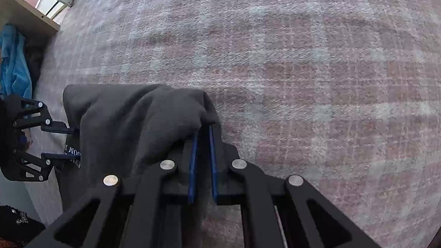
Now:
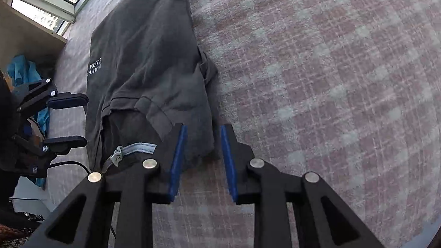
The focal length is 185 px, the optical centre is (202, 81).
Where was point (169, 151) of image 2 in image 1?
on the gripper
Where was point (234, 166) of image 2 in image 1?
on the gripper
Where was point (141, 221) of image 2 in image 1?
on the gripper
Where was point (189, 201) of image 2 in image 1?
out of view
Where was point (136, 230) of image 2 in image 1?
on the gripper
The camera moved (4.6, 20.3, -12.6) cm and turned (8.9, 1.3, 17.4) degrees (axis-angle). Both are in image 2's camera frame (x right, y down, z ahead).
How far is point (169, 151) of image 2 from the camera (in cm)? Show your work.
Match in image 1: it moves with the camera, so can't triangulate
Estimated depth: about 9.0 cm
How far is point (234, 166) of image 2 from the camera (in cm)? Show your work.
Match in image 1: it moves with the camera, so can't triangulate
Estimated depth: about 7.7 cm
